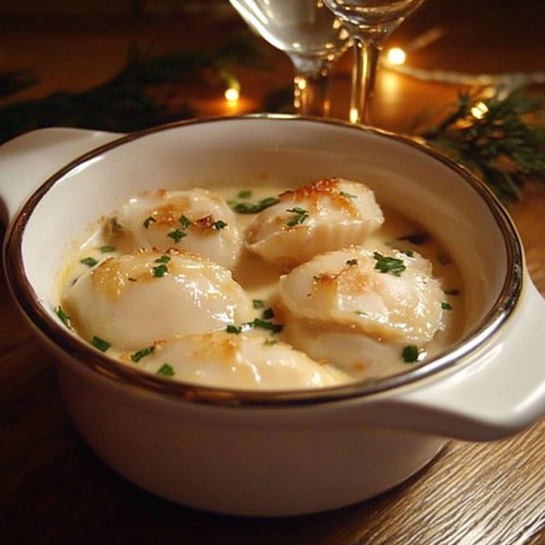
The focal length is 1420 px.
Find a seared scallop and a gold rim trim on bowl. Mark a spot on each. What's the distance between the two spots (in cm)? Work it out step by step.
Seared scallop: pixel (236, 362), depth ≈ 36.6 cm
Gold rim trim on bowl: pixel (256, 396), depth ≈ 34.0 cm
Gap in the image plane ≈ 0.8 cm
Depth gap = 36.6 − 34.0 = 2.6 cm
Total distance = √(gap in the image plane² + depth gap²) = √(0.8² + 2.6²) = 2.7 cm
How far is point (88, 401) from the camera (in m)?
0.378
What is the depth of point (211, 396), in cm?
34.1
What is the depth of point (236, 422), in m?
0.345
